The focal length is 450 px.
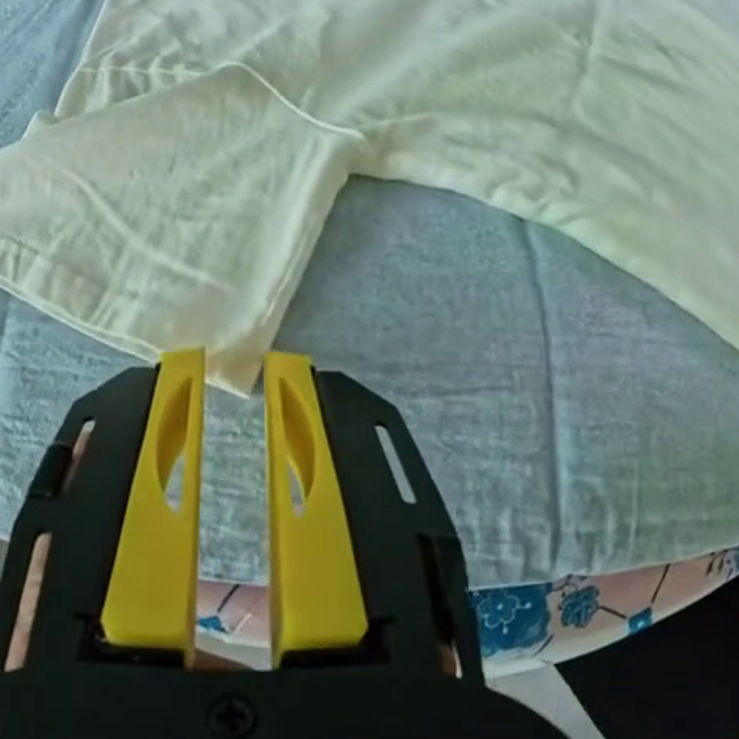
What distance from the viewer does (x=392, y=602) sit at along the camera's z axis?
0.069 meters

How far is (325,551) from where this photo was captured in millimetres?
74

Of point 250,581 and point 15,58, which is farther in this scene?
point 15,58

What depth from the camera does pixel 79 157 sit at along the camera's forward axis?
26.5 centimetres

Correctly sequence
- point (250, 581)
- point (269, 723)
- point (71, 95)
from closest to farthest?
point (269, 723)
point (250, 581)
point (71, 95)

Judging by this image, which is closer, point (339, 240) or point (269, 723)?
point (269, 723)

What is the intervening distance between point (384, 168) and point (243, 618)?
273 mm

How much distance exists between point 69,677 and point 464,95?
0.351 meters

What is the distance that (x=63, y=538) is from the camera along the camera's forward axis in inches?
2.38

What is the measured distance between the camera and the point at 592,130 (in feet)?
0.932

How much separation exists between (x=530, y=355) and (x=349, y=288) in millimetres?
106

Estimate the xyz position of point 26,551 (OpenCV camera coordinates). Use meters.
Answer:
(-0.055, 0.032, 0.057)

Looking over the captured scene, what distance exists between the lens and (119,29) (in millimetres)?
312

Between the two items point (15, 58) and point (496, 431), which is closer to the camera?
point (496, 431)

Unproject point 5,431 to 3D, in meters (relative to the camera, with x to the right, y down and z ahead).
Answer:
(-0.232, 0.042, 0.227)

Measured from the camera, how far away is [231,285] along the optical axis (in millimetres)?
248

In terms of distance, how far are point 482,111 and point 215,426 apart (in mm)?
265

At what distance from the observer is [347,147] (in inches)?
10.23

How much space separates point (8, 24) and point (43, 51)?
14.6 centimetres

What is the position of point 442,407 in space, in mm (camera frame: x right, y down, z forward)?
(38, 19, 238)

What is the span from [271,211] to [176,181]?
0.073 metres

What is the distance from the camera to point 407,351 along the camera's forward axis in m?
0.245

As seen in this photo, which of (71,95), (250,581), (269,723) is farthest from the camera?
(71,95)
